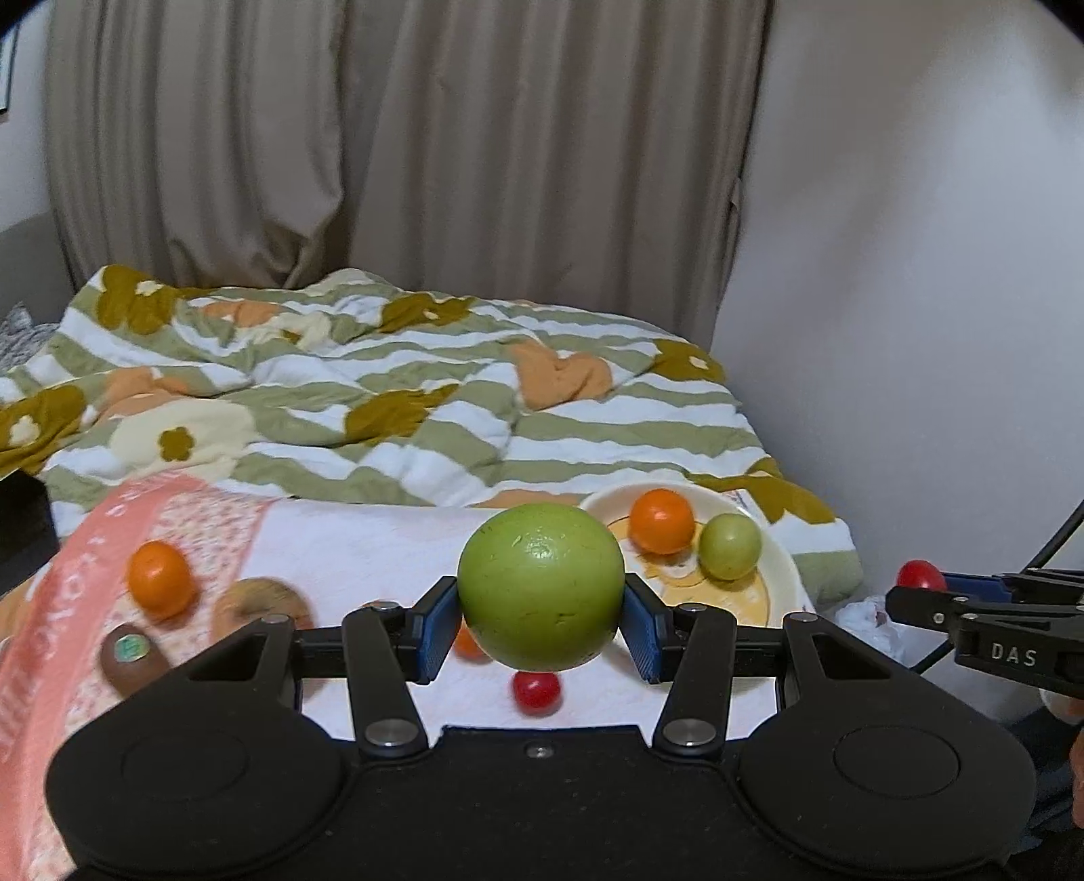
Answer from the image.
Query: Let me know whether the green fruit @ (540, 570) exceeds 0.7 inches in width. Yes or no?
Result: Yes
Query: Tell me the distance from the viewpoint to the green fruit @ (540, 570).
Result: Maybe 12.5 centimetres.
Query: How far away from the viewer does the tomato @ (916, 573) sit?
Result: Approximately 19.8 centimetres.
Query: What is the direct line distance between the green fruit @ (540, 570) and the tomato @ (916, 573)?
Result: Estimated: 20.1 centimetres.
